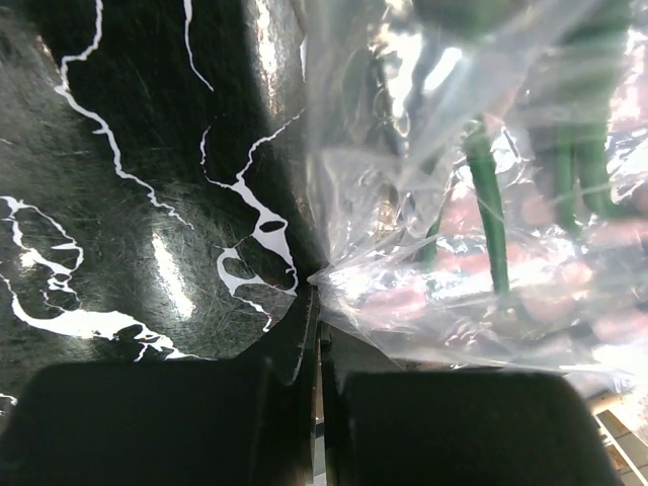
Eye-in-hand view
Tell me whether the surface at (x=219, y=25) is closer to the camera than the surface at (x=154, y=228). Write 1 for yes and 0 for no.
Answer: 1
The surface at (x=499, y=188) is how far from the camera? A rough figure will do.
Answer: 14 cm
Which sits in front relative to the camera, the surface at (x=550, y=73) or the surface at (x=384, y=39)?
Answer: the surface at (x=384, y=39)
What distance is the surface at (x=28, y=312) from the camera at? A rough figure will do.
Answer: 11 cm
The surface at (x=514, y=124) is how far from the camera? A rough figure will do.
Answer: 12 cm
How far are the surface at (x=219, y=25) and the surface at (x=550, y=73) from each other? A rough figure will do.
Answer: 9 cm
